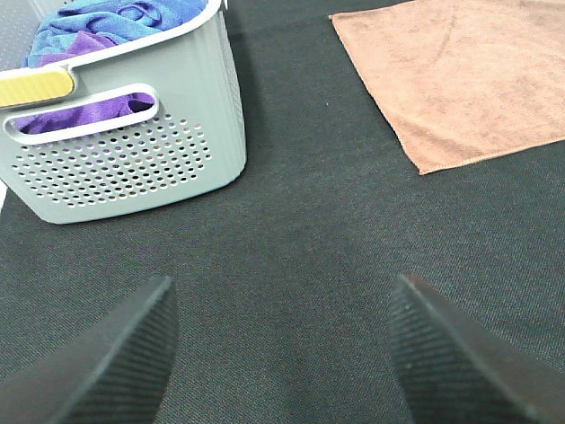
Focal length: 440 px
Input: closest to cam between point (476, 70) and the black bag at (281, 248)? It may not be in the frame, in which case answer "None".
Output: None
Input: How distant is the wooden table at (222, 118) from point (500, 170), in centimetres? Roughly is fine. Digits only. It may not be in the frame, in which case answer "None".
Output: None
Input: Give the pixel coordinates of a black mat. It may not be in the frame, in which case answer "None".
Output: (293, 248)
Input: please estimate depth for point (187, 269)
Report lengths in centimetres. Roughly is fine. Digits only.
Output: 43
